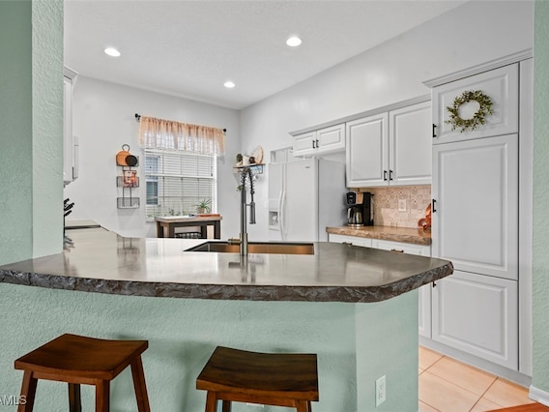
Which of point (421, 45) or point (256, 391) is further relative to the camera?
point (421, 45)

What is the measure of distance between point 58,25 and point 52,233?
0.92 m

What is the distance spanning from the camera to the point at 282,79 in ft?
14.8

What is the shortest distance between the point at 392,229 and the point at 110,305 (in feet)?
8.87

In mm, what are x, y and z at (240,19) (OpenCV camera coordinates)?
(-320, -1733, 3052)

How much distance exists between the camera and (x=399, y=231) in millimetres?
3116

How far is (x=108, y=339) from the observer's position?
1.28 meters

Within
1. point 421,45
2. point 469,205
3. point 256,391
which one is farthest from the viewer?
point 421,45

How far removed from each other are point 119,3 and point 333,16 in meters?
1.89

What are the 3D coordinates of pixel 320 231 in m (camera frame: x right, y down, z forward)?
(0.50, 0.28, 3.57)

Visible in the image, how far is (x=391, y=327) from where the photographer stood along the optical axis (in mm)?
1398

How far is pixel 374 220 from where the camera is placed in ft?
12.6

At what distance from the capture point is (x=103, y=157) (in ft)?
14.8

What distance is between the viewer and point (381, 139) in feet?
11.0

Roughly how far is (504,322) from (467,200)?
0.87 meters

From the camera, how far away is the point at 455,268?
252 centimetres

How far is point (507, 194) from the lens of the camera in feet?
7.48

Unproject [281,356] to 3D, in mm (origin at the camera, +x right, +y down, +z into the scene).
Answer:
(25, 524, 1145)

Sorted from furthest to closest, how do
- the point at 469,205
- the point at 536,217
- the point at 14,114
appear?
the point at 469,205
the point at 536,217
the point at 14,114

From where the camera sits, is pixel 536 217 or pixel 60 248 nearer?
pixel 60 248

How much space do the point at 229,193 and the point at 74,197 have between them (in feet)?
7.72

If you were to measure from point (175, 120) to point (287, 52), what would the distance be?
7.42ft

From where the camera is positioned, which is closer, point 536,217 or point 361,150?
point 536,217
